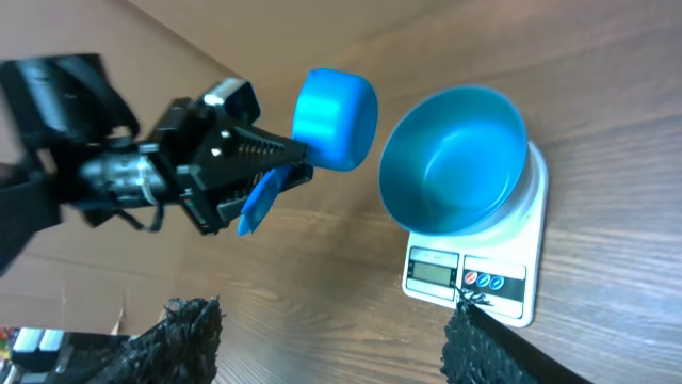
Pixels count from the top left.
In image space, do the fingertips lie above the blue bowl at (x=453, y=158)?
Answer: no
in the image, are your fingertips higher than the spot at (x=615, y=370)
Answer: yes
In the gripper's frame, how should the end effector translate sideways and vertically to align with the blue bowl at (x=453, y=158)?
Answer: right by 14 cm, down by 7 cm
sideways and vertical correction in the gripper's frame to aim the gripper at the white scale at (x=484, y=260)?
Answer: right by 16 cm, down by 16 cm
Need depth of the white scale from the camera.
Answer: approximately 38 cm
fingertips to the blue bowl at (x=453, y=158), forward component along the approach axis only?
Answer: approximately 33 cm
